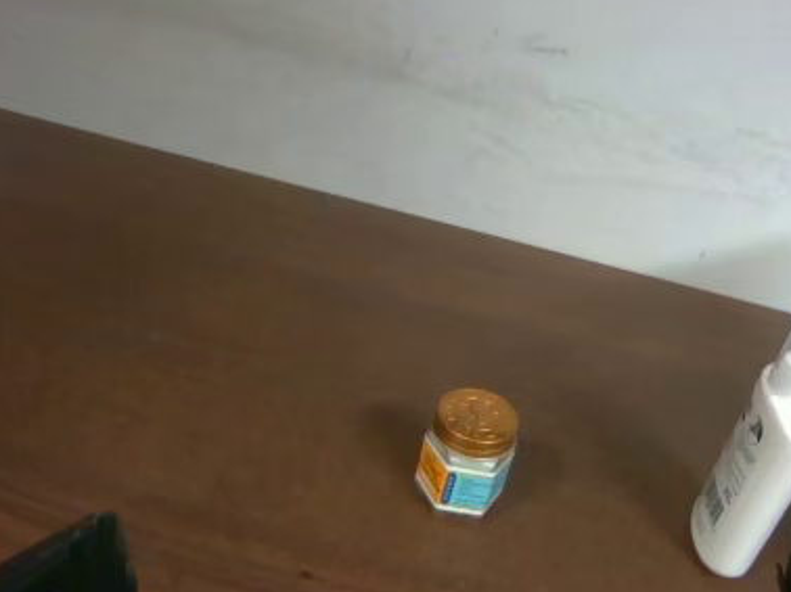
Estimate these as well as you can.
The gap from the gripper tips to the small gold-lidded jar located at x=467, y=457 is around 8.6 inches.
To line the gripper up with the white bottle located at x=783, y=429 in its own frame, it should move 5.3 inches to the right and 4.1 inches down.
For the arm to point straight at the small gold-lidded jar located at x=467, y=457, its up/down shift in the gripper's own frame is 5.0 inches down.
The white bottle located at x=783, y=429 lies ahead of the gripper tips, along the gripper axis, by 6.6 inches.
